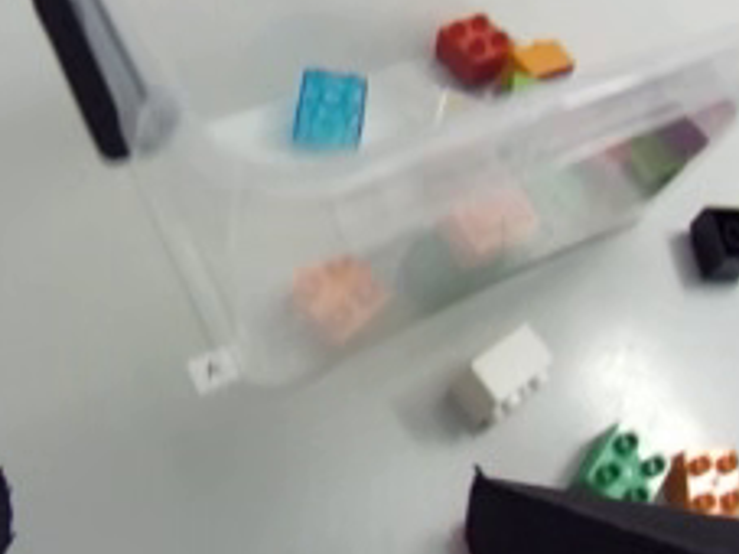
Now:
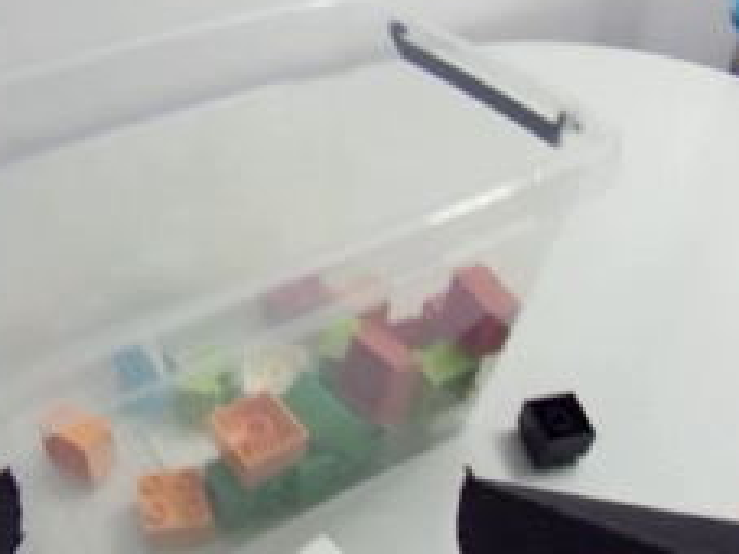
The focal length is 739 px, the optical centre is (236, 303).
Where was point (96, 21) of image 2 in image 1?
out of view
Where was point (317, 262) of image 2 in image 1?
[678, 57]
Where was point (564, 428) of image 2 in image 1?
[738, 246]
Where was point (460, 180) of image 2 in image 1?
out of view
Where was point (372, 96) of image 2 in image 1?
out of view
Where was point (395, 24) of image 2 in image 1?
out of view
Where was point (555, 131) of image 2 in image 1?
out of view
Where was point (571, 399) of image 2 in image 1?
out of view
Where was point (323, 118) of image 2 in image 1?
out of view
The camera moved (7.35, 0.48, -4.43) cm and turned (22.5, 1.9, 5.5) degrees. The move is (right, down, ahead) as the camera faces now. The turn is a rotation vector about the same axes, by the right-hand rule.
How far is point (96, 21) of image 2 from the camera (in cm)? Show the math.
Match in image 1: out of view, so can't triangulate
Estimated depth: about 57.0 cm
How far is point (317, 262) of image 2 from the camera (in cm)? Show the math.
Match in image 1: (678, 57)
Lens distortion: too large to triangulate
Estimated depth: about 20.6 cm
